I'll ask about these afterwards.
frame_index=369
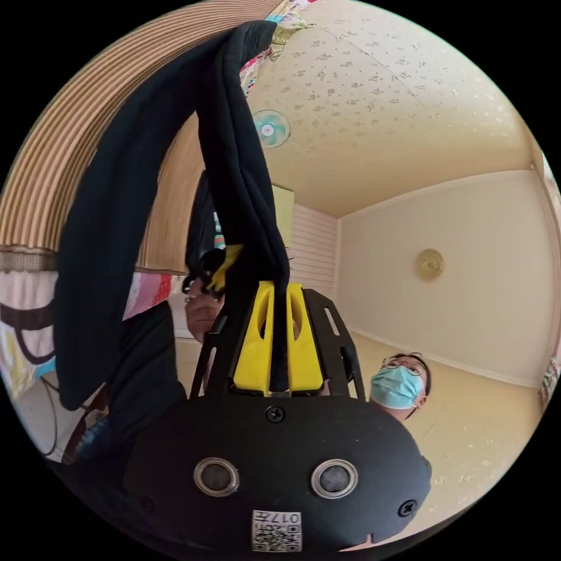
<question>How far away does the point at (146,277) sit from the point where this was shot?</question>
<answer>Around 287 mm.</answer>
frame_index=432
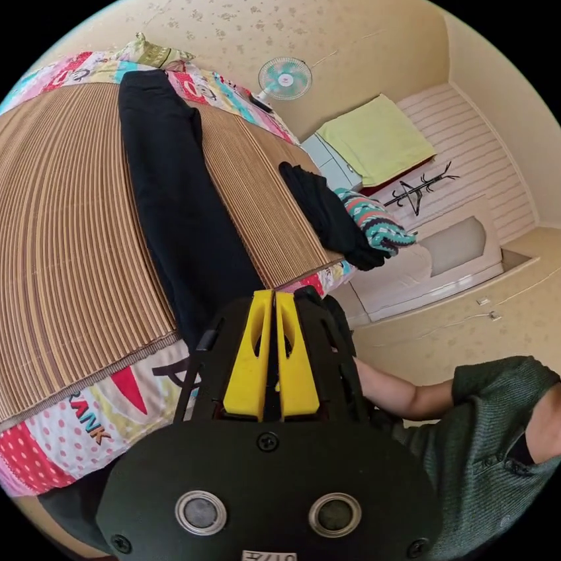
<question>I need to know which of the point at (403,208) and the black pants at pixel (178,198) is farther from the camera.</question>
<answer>The point at (403,208) is further.</answer>
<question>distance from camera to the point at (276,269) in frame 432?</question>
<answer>439 mm from the camera.</answer>
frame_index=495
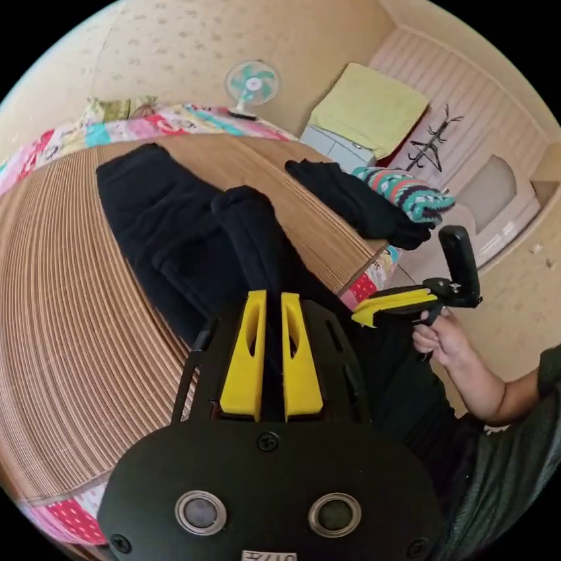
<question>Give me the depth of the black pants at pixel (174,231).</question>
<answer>240 mm.</answer>
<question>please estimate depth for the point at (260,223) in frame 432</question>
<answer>Somewhere near 470 mm.</answer>
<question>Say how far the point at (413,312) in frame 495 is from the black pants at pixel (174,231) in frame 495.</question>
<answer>Roughly 323 mm in a straight line.</answer>
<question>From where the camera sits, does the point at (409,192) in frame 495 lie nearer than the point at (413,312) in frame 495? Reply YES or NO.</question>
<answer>NO.</answer>
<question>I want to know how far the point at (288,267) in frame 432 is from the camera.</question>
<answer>474 mm, roughly.</answer>
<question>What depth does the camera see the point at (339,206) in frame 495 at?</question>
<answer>I'd say 582 mm.</answer>
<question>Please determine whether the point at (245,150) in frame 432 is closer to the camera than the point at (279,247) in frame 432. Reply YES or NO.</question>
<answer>NO.</answer>
